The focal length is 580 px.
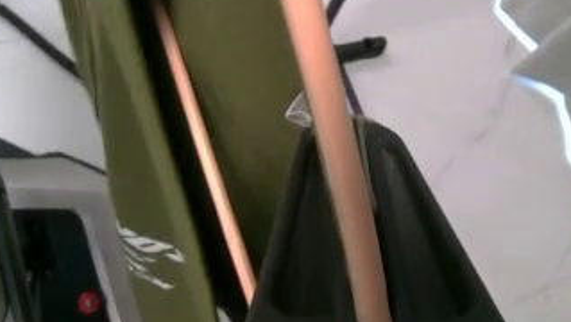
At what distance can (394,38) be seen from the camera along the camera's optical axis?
4.500 ft

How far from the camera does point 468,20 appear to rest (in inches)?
56.69

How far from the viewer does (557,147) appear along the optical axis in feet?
4.513

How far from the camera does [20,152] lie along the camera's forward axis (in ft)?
2.802

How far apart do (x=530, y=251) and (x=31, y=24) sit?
115.1cm

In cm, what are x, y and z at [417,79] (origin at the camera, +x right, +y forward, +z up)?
(31.0, 134.7, 19.2)

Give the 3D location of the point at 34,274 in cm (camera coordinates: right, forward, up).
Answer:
(-34.4, 80.4, -15.6)

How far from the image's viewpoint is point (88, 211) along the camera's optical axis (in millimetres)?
831

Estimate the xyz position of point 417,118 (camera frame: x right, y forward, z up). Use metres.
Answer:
(0.302, 1.314, 0.097)

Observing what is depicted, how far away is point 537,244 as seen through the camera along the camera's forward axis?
1.280 metres

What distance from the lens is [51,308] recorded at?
790 millimetres

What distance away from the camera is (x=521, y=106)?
139.1 centimetres

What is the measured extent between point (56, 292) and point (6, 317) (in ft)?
1.580

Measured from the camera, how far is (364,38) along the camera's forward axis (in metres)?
1.308
